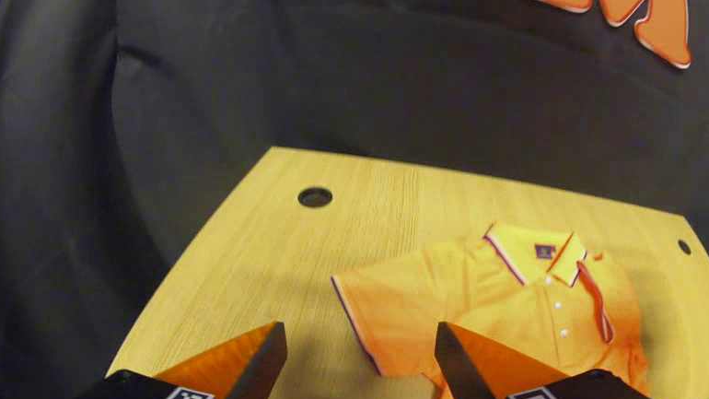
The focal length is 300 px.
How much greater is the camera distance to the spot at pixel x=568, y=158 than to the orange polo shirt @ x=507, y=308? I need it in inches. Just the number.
7.9
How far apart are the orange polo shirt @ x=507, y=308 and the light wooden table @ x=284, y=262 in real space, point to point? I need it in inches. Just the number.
10.2
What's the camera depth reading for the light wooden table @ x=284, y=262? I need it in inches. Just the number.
12.9
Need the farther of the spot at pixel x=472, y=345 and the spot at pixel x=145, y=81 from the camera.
spot at pixel x=145, y=81
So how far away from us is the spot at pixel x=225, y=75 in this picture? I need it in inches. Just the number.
18.3
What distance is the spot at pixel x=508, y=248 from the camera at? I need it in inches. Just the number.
13.6
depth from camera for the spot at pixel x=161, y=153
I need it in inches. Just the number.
20.8
